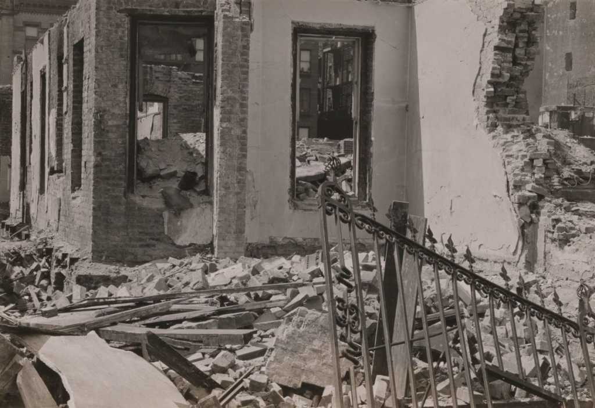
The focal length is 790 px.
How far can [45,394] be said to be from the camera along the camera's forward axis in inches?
165

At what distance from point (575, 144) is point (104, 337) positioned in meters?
15.1

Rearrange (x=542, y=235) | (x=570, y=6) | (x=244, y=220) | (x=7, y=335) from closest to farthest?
(x=7, y=335) < (x=542, y=235) < (x=244, y=220) < (x=570, y=6)

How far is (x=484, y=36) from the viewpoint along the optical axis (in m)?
9.73

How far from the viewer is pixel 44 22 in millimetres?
41875

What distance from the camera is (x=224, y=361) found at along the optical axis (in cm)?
561

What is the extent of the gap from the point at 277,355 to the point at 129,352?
3.29 ft

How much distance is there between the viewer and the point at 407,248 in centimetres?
449

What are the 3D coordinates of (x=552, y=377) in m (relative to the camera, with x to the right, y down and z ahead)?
(1.88, 1.28, 5.80)

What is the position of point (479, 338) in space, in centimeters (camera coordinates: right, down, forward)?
(102, 76, 440)

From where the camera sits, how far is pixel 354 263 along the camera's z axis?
4301mm

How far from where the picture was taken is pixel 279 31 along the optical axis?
1085 cm

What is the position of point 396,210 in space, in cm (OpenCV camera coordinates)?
(62, 4, 489)

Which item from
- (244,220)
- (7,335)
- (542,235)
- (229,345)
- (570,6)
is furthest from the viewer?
(570,6)

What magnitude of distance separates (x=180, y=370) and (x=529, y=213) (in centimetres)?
527

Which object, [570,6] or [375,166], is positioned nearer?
[375,166]

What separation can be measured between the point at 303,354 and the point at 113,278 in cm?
548

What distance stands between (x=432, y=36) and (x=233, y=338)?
6222mm

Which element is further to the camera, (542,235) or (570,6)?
(570,6)

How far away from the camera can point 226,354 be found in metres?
5.69

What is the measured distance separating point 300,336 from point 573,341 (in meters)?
2.70

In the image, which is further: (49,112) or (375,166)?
(49,112)

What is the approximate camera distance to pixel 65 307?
751cm
